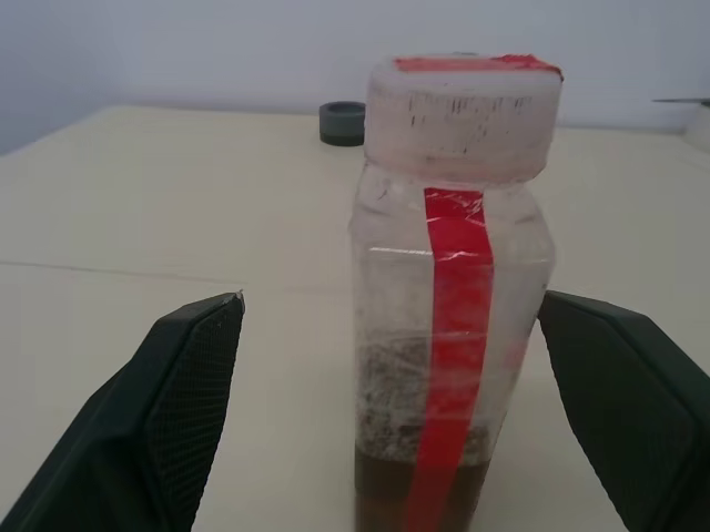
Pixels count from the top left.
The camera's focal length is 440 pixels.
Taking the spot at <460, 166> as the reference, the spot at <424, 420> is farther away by two centimetres.
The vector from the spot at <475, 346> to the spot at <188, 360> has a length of six centimetres.
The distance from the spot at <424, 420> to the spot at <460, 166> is six centimetres.
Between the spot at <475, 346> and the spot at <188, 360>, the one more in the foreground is the spot at <188, 360>.
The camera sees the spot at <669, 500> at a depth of six centimetres.
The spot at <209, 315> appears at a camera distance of eight centimetres.
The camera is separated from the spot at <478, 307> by eight centimetres.
